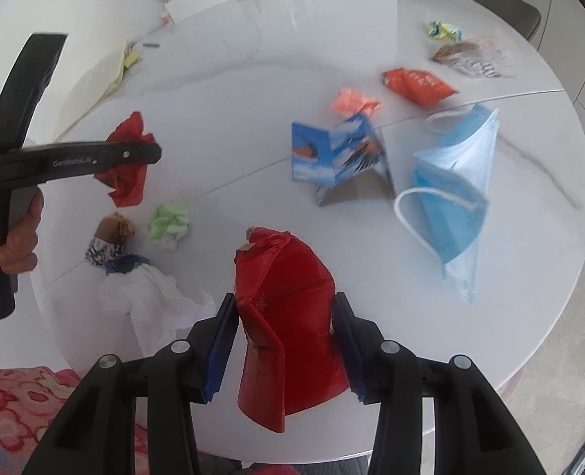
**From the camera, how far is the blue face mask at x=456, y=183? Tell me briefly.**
126 mm, roughly.

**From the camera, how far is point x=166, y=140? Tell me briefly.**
258 mm, roughly.

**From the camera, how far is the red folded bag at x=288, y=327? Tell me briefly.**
91 mm, roughly.

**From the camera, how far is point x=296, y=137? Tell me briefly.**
164 mm, roughly.

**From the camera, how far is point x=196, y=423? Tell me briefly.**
150 mm, roughly.

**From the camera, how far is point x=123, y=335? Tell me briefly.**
188 mm, roughly.

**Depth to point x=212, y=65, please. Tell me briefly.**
The depth is 300 mm.

